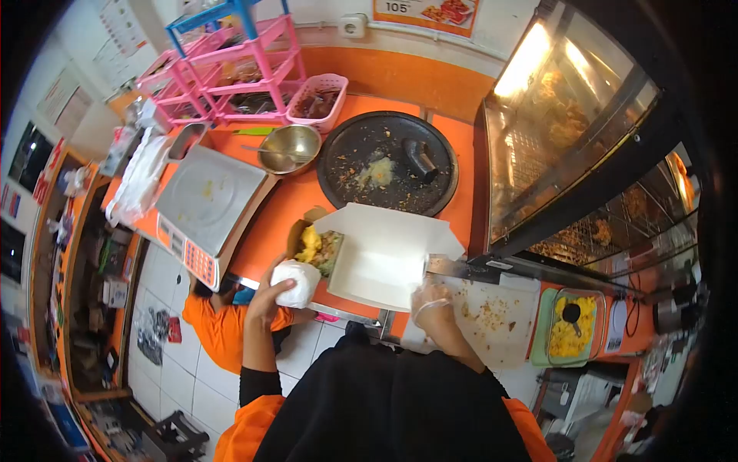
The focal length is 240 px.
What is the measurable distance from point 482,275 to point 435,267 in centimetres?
12.6

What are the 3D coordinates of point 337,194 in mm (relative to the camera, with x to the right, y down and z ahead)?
(-38, -82, 552)

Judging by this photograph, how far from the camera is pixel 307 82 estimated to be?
2.226 feet

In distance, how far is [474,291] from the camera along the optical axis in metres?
0.487

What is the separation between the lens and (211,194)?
0.505 meters

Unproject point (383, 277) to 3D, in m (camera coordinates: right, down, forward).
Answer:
(0.059, 0.096, 0.467)

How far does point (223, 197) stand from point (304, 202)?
0.779ft

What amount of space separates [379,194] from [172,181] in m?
0.594

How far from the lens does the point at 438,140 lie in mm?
578

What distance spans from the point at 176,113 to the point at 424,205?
1103 mm

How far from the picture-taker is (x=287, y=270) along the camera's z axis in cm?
38.7

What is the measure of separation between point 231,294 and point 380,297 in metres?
0.685

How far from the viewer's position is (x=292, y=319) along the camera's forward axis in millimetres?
913

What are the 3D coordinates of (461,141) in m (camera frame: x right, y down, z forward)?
(0.327, -0.266, 0.627)

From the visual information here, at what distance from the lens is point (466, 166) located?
597mm

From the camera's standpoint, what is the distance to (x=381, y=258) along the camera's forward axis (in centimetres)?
46.1

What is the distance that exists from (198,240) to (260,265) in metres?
0.189

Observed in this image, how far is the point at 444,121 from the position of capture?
66.7 centimetres
